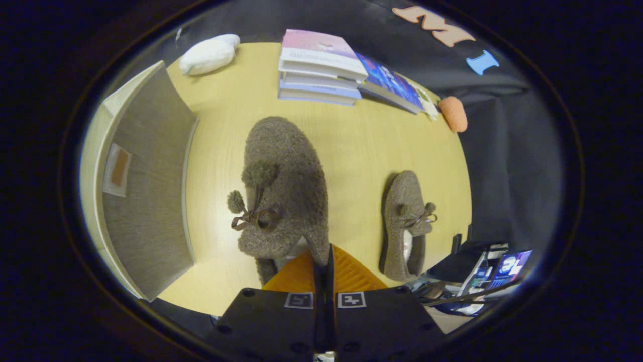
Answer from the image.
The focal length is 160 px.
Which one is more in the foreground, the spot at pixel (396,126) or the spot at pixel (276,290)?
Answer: The spot at pixel (276,290)
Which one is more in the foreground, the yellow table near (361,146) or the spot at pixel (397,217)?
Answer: The spot at pixel (397,217)
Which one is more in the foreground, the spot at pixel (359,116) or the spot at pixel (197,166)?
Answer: The spot at pixel (197,166)
